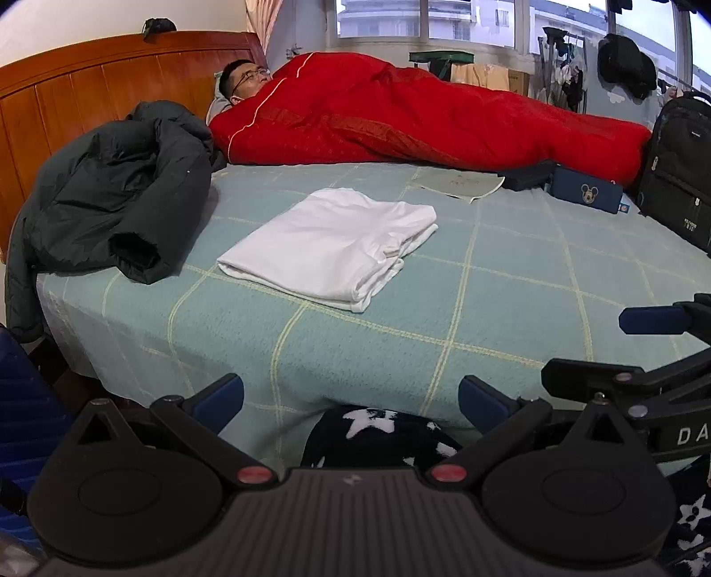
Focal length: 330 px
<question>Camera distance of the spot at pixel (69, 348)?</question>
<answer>about 52.3 centimetres</answer>
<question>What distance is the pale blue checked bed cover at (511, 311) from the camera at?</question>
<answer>about 33.9 centimetres</answer>
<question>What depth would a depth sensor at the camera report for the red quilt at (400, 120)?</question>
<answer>about 77.9 centimetres</answer>
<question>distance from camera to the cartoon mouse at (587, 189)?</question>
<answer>about 61.9 centimetres</answer>
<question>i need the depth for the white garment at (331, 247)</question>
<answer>about 39.8 centimetres</answer>
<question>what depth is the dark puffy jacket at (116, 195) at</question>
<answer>about 47.8 centimetres</answer>
